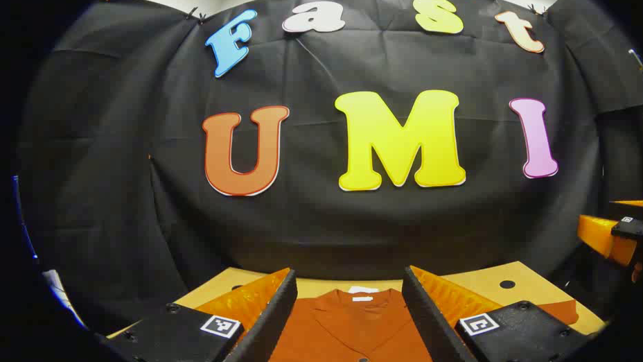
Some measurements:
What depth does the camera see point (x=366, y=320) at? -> It's 42.6 cm away.
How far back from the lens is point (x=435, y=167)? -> Somewhere near 51.4 cm.
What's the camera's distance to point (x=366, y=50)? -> It's roughly 57.0 cm from the lens.
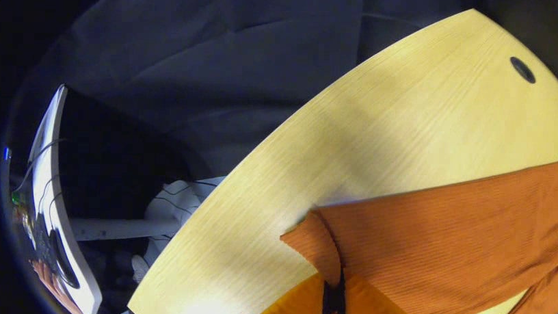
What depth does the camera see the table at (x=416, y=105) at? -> It's 14.7 cm away.
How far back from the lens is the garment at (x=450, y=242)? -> Somewhere near 11.3 cm.
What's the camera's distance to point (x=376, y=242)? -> It's roughly 12.7 cm from the lens.
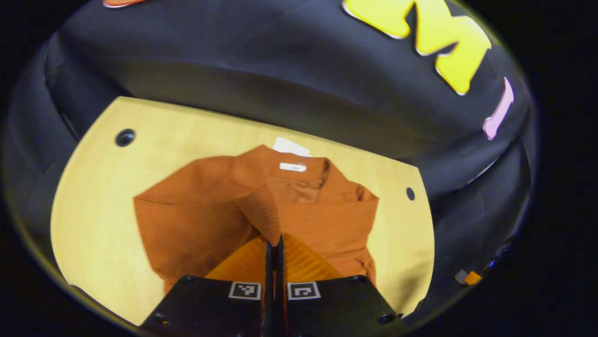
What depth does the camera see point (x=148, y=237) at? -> It's 16.5 cm away.
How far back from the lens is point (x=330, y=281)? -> Somewhere near 6.9 cm.
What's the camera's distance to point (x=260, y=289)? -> It's roughly 6.2 cm from the lens.
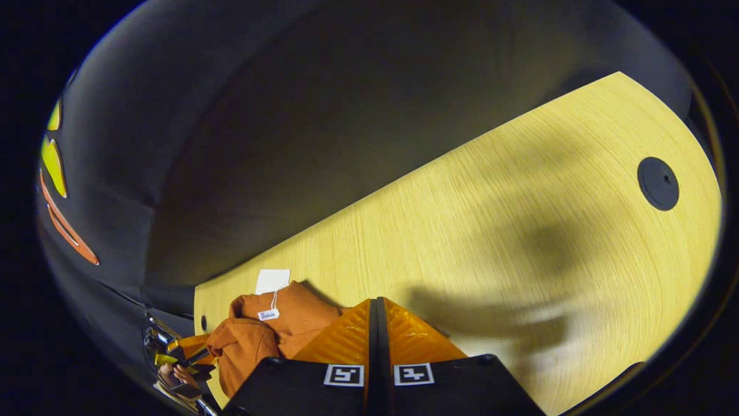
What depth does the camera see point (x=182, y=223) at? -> It's 21.1 cm away.
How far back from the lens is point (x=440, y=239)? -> Somewhere near 20.8 cm.
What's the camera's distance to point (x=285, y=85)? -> It's roughly 12.2 cm from the lens.
